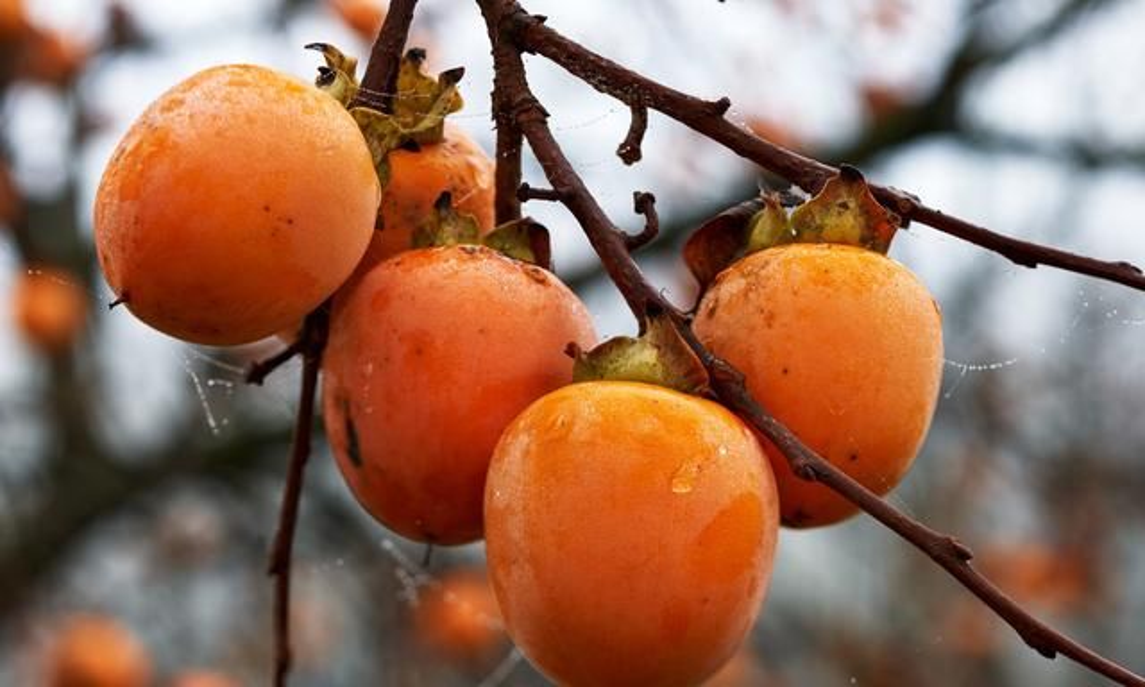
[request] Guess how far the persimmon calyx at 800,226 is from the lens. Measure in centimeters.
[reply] approximately 58 cm
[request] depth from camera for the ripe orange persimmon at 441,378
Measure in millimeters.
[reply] approximately 557 mm
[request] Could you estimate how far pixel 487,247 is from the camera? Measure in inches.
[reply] approximately 23 in
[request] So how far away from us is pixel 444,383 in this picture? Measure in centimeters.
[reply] approximately 56 cm
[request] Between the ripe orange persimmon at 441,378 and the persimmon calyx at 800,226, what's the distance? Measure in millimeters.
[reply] approximately 97 mm
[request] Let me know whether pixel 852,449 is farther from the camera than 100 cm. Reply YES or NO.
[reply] NO
